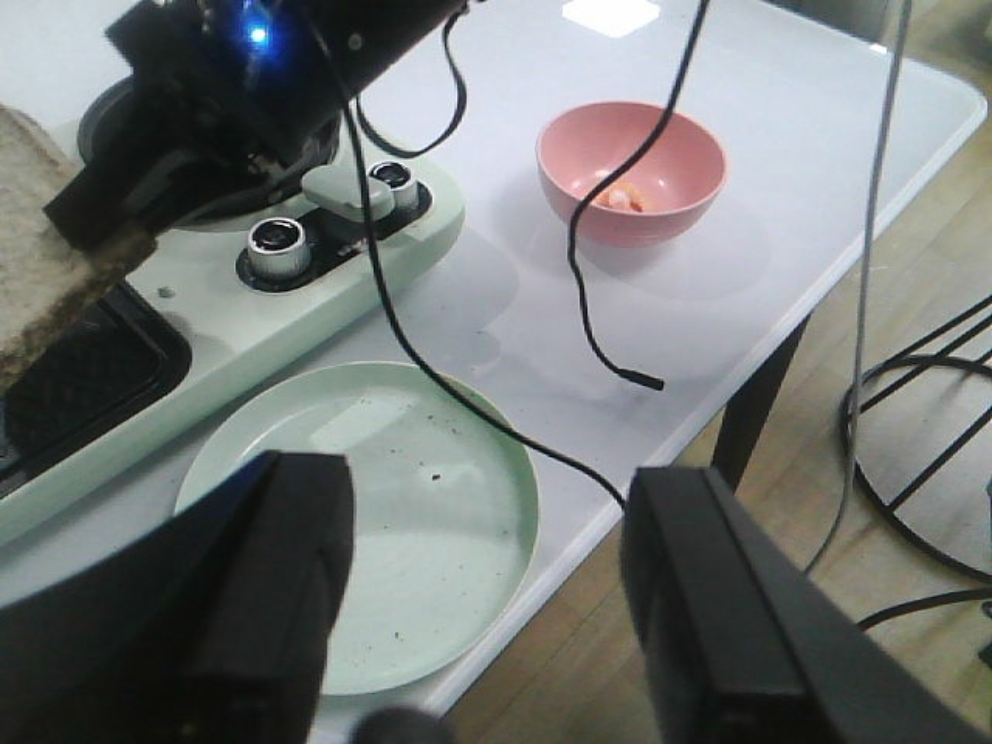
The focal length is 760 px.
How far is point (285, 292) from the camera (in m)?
0.433
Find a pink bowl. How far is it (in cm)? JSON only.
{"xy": [679, 177], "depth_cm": 57.6}
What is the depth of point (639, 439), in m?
0.451
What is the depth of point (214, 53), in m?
0.267
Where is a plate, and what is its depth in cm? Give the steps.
Location: (445, 487)
Edges: (276, 386), (478, 639)
Size in the image = sqrt((478 - 276)^2 + (639 - 386)^2) = 324 px
Actual size: about 18.0 cm
Distance from the camera = focal length * actual size / size in the image = 760 * 18.0 / 324 = 42.2 cm
